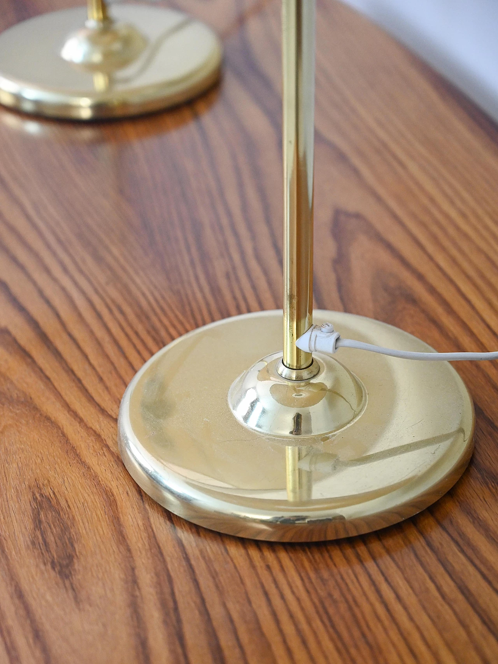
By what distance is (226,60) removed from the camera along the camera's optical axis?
871 millimetres

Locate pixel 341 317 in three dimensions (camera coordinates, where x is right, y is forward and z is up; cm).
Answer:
(6, 50, 1)

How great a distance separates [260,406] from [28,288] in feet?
0.79

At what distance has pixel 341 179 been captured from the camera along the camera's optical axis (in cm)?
67

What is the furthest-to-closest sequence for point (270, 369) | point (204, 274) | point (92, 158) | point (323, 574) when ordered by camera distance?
point (92, 158)
point (204, 274)
point (270, 369)
point (323, 574)

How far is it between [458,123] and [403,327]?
0.92ft

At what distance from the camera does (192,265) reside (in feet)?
1.93

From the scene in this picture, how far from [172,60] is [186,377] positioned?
0.47m

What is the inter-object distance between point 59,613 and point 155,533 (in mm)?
60

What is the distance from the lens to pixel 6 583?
368 millimetres

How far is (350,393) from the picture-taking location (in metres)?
0.43

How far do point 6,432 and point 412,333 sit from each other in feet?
0.85

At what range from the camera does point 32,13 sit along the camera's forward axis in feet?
3.16

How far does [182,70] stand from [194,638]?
0.61 m

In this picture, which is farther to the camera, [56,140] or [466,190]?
[56,140]

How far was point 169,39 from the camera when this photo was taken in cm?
84

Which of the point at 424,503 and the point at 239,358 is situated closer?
the point at 424,503

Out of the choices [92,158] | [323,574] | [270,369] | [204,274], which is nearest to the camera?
[323,574]

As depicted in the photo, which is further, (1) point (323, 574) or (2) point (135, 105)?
(2) point (135, 105)

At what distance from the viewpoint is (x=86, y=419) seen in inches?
18.2

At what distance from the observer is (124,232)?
632mm

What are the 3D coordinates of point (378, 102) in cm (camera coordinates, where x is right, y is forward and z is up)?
(12, 76, 22)

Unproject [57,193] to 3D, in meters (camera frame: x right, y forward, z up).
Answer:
(-0.17, 0.69, 0.12)
